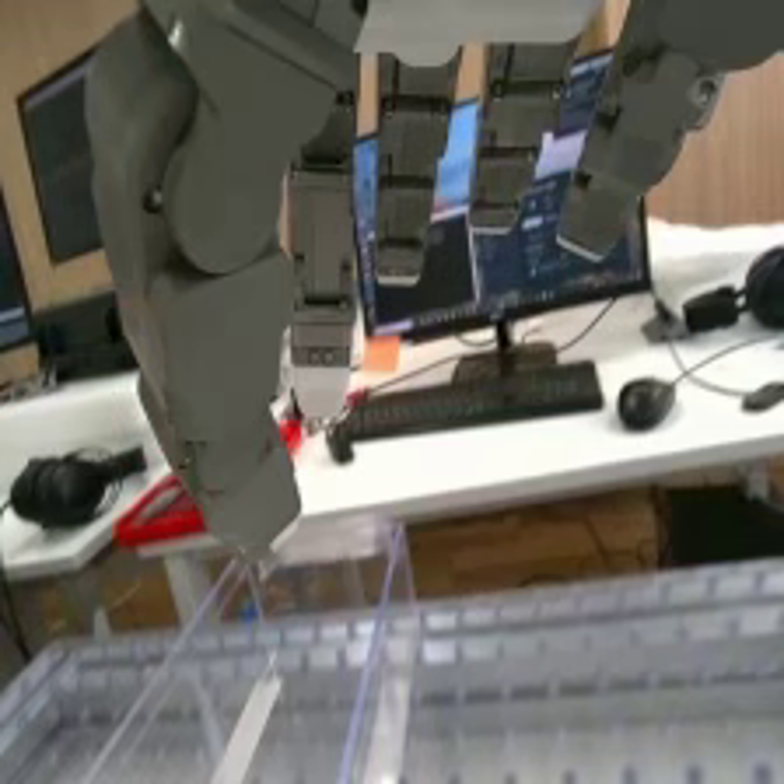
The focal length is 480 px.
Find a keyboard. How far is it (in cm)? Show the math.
Location: (551, 390)
Opposite edges: (331, 434), (595, 381)
Span in the image = √((595 − 331)² + (434 − 381)²) = 269 px
Real span ≈ 42.4 cm
Distance from the camera = focal length × real span / span in the image = 480 × 42.4 / 269 = 75.7 cm
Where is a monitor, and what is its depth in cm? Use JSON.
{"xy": [470, 278], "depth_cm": 92.6}
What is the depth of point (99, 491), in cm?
80.5
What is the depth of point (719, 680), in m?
0.226
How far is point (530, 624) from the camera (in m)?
0.286
